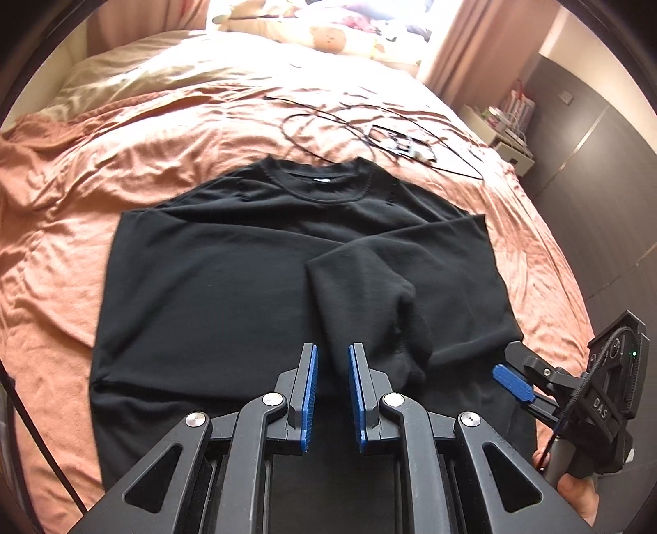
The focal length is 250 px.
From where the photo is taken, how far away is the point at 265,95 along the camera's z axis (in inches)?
18.02

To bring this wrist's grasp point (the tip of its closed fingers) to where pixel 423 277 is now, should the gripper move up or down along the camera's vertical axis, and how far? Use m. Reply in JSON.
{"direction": "up", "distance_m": 0.043}

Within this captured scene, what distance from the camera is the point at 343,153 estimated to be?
15.41 inches

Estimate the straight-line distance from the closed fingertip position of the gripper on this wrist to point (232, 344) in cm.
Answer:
13.7

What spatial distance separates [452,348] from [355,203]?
235mm

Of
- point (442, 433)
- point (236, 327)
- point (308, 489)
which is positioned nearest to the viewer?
point (442, 433)

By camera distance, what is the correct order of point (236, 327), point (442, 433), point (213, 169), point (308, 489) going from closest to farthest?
1. point (442, 433)
2. point (308, 489)
3. point (236, 327)
4. point (213, 169)

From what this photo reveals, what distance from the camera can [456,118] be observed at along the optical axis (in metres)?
0.770

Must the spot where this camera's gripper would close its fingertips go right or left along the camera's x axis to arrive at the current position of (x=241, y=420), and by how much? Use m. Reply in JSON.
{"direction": "left", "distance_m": 0.025}

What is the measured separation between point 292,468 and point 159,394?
5.58 inches

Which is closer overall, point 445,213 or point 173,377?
point 173,377

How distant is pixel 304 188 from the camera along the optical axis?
0.328 m

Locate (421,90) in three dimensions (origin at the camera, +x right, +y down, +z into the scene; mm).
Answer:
(402, -856, 819)

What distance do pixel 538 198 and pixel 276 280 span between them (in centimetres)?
163.2

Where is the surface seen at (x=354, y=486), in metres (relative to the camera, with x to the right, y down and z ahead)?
(0.023, 0.190, 0.181)

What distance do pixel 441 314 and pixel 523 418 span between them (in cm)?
20.7

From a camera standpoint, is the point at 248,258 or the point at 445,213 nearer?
the point at 248,258

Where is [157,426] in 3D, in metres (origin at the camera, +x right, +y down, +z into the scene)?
(-0.162, 0.134, 0.167)

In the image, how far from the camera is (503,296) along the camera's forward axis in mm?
331

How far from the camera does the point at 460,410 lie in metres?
0.236

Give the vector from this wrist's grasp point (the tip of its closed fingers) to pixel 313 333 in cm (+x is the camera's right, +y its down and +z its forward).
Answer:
(-1.6, 1.5, 11.9)

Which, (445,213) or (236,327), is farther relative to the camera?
(445,213)

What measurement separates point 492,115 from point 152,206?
1.527m

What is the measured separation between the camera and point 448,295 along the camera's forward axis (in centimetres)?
30.8

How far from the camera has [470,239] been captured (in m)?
0.372

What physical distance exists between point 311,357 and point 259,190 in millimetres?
274

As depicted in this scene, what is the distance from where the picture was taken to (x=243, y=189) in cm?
31.6
